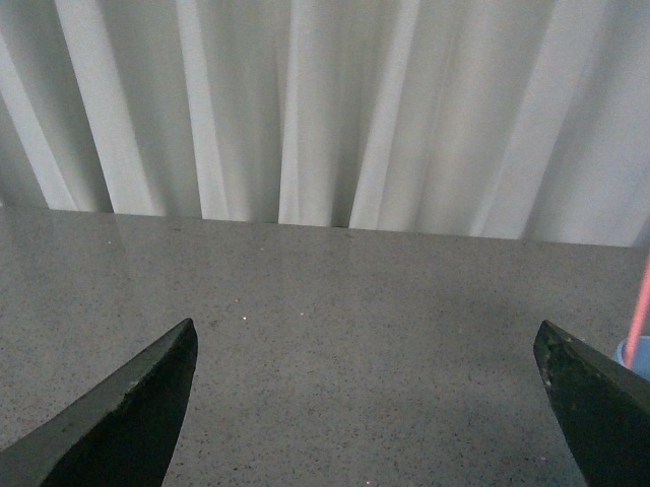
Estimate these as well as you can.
The lateral offset of the blue cup from the gripper fingertips is 0.26 meters to the right.
The gripper's remaining advance to be level with the blue cup is 0.17 meters.
The gripper's vertical error to the blue cup, expressed in its own frame, is 0.18 meters down.
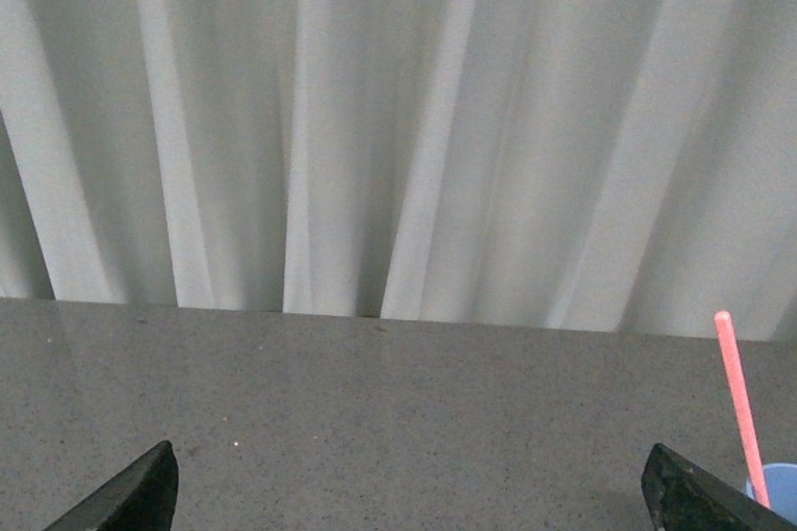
The lateral offset of the blue cup from the gripper fingertips is 0.25 meters to the right.
The gripper's remaining advance to be level with the blue cup is 0.17 meters.
The gripper's vertical error to the blue cup, expressed in its own frame, is 0.17 meters down.
